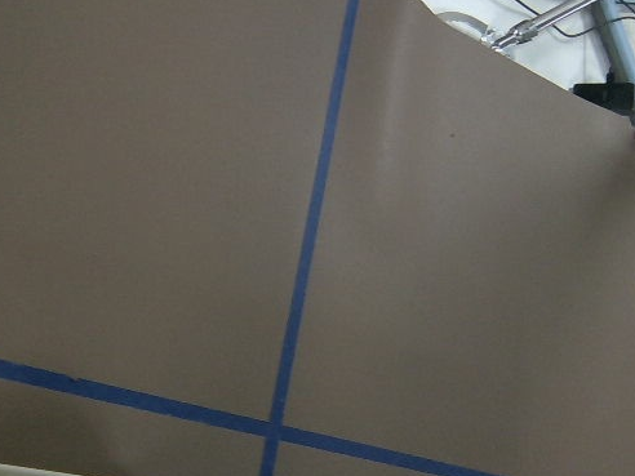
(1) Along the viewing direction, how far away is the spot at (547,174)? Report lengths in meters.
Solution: 0.593 m
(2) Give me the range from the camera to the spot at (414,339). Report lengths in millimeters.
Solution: 471 mm
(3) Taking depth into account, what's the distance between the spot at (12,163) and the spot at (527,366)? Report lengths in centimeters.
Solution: 42.8 cm
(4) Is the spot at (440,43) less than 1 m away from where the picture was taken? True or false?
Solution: True
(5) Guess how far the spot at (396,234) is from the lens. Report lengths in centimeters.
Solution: 48.9 cm
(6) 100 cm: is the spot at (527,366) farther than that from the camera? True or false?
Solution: False
